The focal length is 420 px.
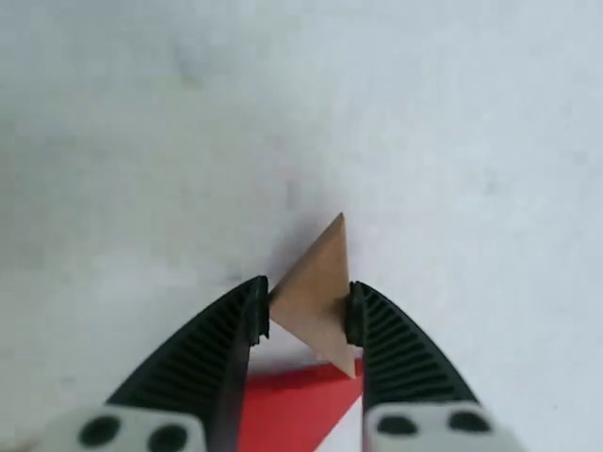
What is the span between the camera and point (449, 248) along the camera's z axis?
4.82 inches

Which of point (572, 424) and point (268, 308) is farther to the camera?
point (572, 424)

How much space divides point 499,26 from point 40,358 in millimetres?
162

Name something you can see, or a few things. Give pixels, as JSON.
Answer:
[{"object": "small tan triangle", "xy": [316, 283]}]

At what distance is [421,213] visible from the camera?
0.12 metres

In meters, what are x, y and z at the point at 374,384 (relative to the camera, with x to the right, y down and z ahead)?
(0.013, 0.032, 0.085)

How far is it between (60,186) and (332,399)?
0.10m

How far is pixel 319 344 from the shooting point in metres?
0.12

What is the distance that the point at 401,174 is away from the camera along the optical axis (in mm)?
115

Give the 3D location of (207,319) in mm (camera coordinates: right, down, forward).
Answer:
(-25, 22, 102)

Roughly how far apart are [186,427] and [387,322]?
0.166 feet

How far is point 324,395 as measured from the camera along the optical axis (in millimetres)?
130

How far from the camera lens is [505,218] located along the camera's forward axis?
11.9 cm

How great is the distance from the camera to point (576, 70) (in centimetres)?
10.6

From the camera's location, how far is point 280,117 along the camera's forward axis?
0.360 feet

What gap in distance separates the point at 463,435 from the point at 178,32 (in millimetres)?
105
